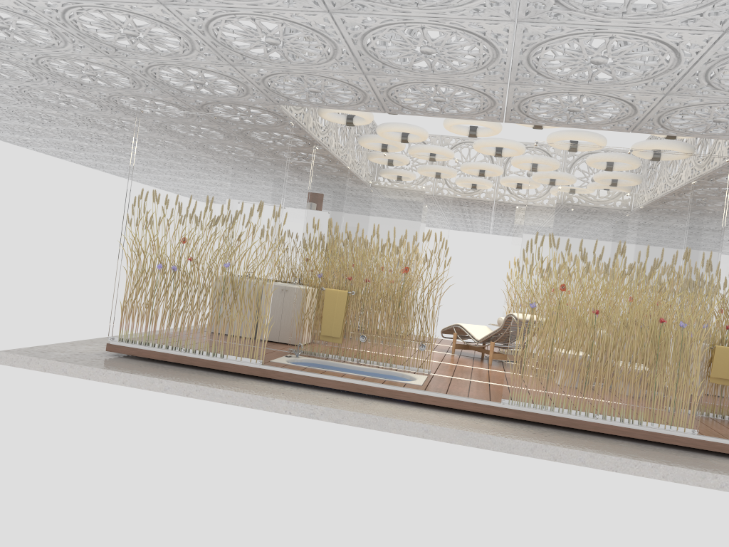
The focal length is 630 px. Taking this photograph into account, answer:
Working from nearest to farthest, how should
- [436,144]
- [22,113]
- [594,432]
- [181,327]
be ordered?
[594,432]
[181,327]
[22,113]
[436,144]

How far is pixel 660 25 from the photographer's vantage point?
3763 millimetres

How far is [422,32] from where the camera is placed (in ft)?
14.2

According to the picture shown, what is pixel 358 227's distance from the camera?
7776 millimetres

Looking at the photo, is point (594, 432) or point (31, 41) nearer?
point (31, 41)

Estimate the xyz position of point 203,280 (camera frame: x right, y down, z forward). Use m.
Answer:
(-1.73, 0.07, 6.80)

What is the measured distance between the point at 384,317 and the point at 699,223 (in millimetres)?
3538

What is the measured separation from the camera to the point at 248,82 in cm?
619

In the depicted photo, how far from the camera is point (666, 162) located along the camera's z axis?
596cm

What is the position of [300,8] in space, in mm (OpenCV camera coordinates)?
(-422, -1755, 4178)

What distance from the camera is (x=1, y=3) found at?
4.83 meters

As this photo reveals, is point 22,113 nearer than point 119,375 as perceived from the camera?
No

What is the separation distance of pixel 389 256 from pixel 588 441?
3119mm

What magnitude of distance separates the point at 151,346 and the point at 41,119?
491 centimetres

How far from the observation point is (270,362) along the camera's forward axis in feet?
22.7

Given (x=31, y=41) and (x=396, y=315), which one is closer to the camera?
(x=31, y=41)

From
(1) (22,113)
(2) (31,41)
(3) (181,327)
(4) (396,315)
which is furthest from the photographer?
(1) (22,113)

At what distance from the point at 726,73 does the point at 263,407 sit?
252 inches

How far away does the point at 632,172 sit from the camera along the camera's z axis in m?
6.02

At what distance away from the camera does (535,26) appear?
4.00m

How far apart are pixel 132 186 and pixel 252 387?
2.64m

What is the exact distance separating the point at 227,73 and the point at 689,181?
4445 mm

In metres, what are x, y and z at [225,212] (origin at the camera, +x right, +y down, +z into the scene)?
(-1.49, -0.65, 6.78)
